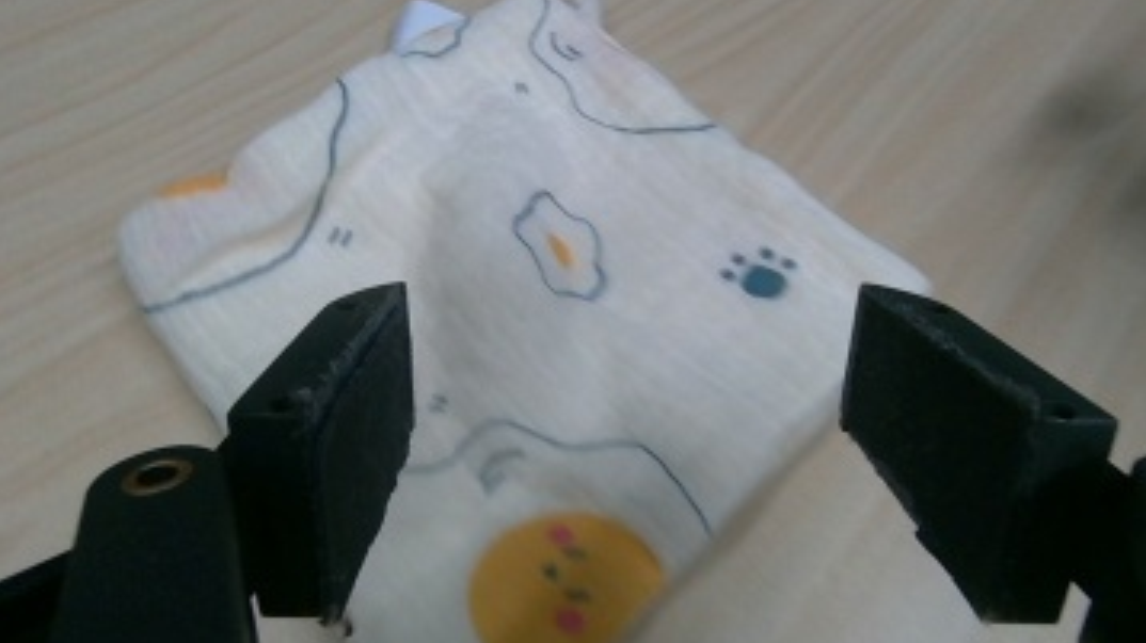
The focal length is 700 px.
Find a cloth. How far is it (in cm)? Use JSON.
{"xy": [500, 171], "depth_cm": 17.0}
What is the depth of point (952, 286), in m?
0.192
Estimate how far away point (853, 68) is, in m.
0.243
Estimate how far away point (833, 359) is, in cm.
16.0
